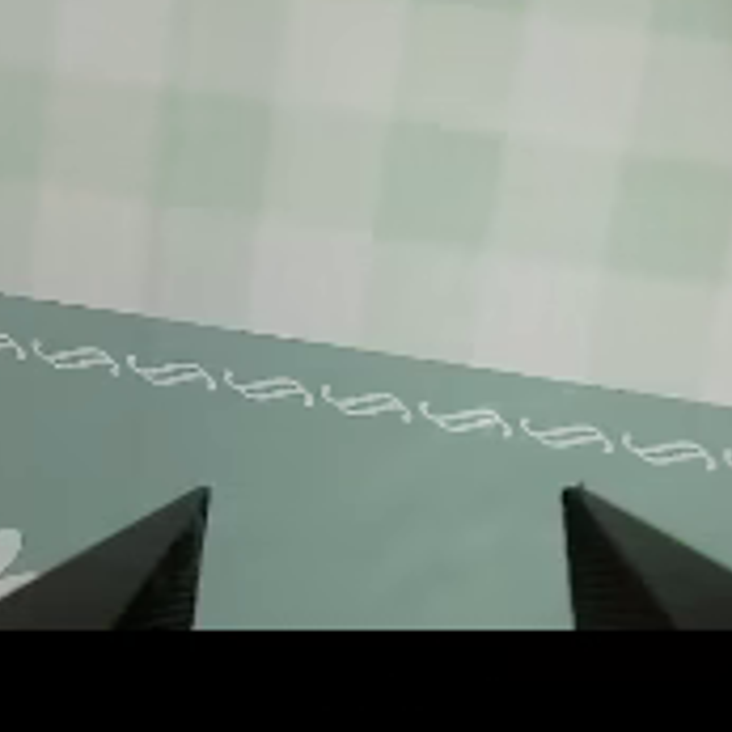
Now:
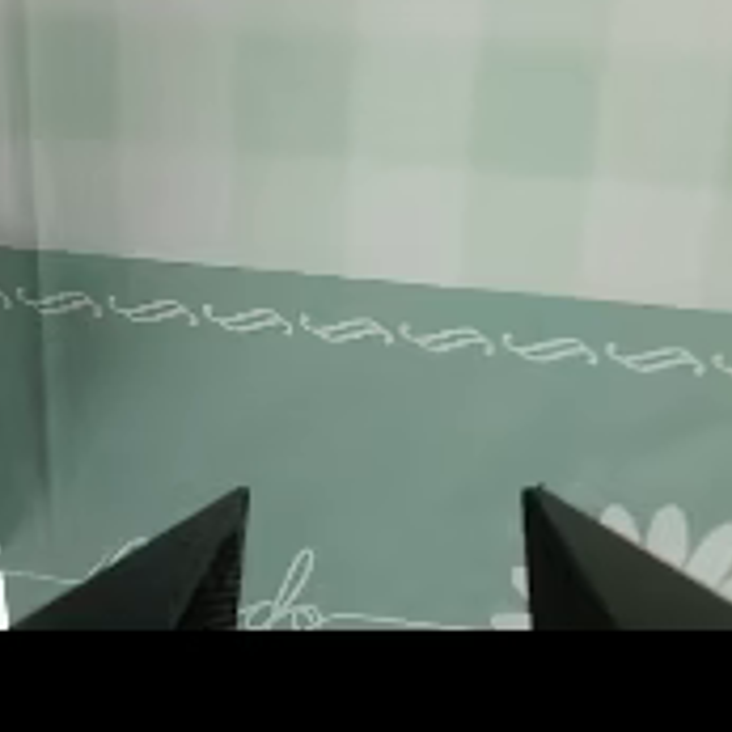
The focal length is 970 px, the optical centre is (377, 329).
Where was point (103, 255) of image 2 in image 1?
[224, 327]
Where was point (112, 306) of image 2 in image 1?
[225, 379]
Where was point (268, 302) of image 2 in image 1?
[388, 385]
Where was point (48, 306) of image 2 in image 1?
[159, 375]
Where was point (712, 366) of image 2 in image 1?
out of view
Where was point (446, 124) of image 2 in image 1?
[582, 222]
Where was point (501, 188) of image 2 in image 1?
[632, 287]
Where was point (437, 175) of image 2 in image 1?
[570, 271]
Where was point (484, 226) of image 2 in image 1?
[612, 324]
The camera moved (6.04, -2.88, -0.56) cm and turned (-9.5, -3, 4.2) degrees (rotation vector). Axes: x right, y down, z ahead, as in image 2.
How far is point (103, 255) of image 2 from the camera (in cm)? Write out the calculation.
Match in image 1: (224, 327)
Lens distortion: small
Corrected for the turn = (224, 327) rotated by (9.5, 3, -4.2) degrees = (268, 175)
Parallax in x = 268 - 103 = 165 px
Pixels from centre = 268 - 377 = -109 px
Depth = (focal length * move right - pixels from centre * move ahead) / parallax = (970 * 6.04 - (-109) * (-0.56)) / 165 = (5858.8 - 61.04) / 165 = 5797.76 / 165 = 35.1 cm
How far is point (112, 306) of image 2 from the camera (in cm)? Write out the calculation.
Match in image 1: (225, 379)
Lens distortion: small
Corrected for the turn = (225, 379) rotated by (9.5, 3, -4.2) degrees = (274, 227)
Parallax in x = 274 - 112 = 162 px
Pixels from centre = 274 - 377 = -103 px
Depth = (focal length * move right - pixels from centre * move ahead) / parallax = (970 * 6.04 - (-103) * (-0.56)) / 162 = (5858.8 - 57.68) / 162 = 5801.12 / 162 = 35.8 cm
